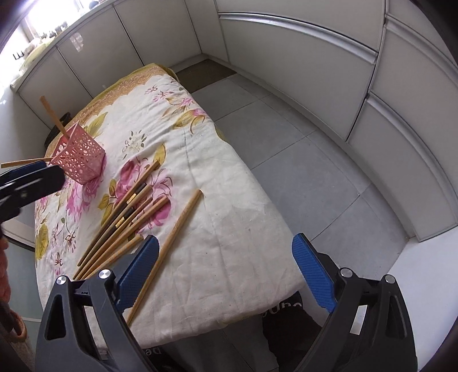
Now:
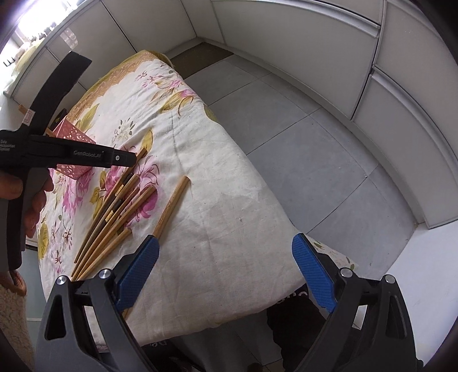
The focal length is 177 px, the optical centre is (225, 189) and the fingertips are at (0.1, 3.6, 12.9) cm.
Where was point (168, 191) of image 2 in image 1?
[182, 202]
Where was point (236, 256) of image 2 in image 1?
[245, 260]
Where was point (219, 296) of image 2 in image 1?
[228, 297]
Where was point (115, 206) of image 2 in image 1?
[126, 213]
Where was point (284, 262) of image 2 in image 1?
[287, 266]
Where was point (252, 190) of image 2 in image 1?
[259, 204]
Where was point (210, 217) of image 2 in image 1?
[221, 227]
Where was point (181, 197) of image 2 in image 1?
[195, 208]
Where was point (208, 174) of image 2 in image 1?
[220, 188]
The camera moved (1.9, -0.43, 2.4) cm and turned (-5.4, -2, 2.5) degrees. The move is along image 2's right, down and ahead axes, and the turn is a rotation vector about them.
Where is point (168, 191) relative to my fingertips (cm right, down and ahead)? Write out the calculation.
Same point in image 1: (182, 202)
Lens distortion: small
Without the rotation = (182, 202) rotated by (5.4, 2, -2.5) degrees = (189, 187)
Shift in x = 189 - 168 = 21 px
Pixels from centre = 189 - 225 = -36 px
Depth = (focal length * move right - pixels from centre * move ahead) / shift = (177 * 1.9 - (-36) * 2.4) / 21 = (336.3 - (-86.4)) / 21 = 422.7 / 21 = 20.1 cm
Right of the camera: about -6.7 cm
Down from the camera: about 0.3 cm
Offset = (right, down, depth) - fingertips = (-6.7, 0.3, 20.1) - (0.1, 3.6, 12.9) = (-6.8, -3.3, 7.2) cm
Would the fingertips close on that exact spot? no
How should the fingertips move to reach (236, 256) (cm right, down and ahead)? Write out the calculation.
Same point in image 1: (245, 260)
Lens distortion: small
Without the rotation = (245, 260) rotated by (5.4, 2, -2.5) degrees = (253, 241)
Shift in x = 253 - 236 = 17 px
Pixels from centre = 253 - 225 = 28 px
Depth = (focal length * move right - pixels from centre * move ahead) / shift = (177 * 1.9 - 28 * 2.4) / 17 = (336.3 - 67.2) / 17 = 269.1 / 17 = 15.8 cm
Right of the camera: about 1.0 cm
Down from the camera: about 6.3 cm
Offset = (right, down, depth) - fingertips = (1.0, 6.3, 15.8) - (0.1, 3.6, 12.9) = (0.9, 2.7, 2.9) cm
Would the fingertips close on that exact spot? no
